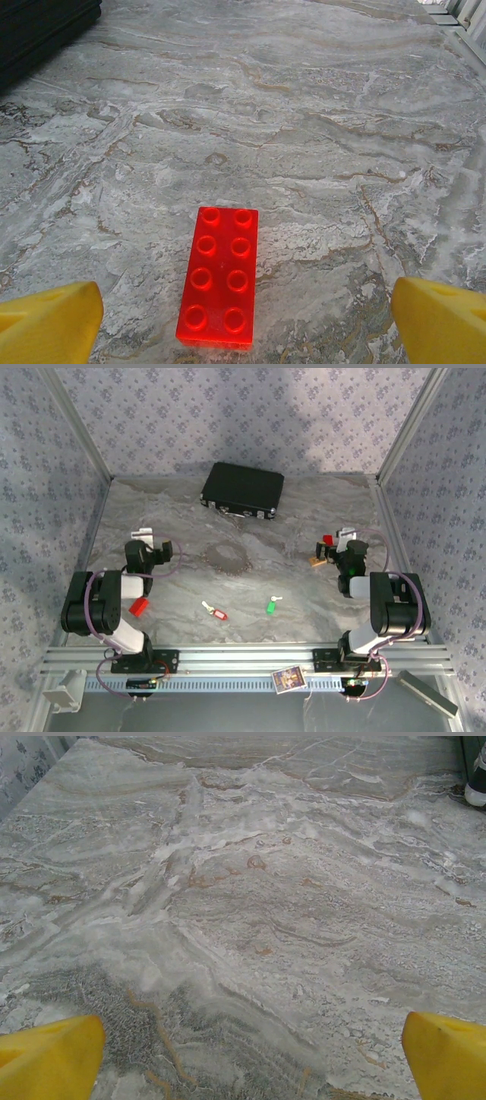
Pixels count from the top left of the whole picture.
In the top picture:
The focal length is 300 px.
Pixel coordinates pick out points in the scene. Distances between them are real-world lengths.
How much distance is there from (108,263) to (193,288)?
0.059 m

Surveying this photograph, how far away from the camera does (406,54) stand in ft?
0.935

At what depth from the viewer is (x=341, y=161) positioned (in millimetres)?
202

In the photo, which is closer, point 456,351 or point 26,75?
point 456,351

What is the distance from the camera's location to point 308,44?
295 mm

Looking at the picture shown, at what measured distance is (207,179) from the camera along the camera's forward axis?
193 millimetres

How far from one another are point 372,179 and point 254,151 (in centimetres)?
8.0

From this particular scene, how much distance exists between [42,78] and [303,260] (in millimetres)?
271

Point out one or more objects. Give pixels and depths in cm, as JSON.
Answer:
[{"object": "red studded block", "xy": [218, 278], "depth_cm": 13.1}]

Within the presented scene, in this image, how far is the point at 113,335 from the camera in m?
0.137

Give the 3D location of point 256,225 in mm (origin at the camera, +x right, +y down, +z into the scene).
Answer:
(6, 22, 148)

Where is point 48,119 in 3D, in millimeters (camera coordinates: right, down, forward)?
(-152, -49, 228)

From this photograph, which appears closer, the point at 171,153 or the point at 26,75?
the point at 171,153

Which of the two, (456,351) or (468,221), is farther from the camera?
(468,221)

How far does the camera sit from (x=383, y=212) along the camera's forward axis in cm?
17.7

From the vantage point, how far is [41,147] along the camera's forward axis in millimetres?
210

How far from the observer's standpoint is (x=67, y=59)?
280 mm

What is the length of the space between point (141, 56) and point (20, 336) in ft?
0.900
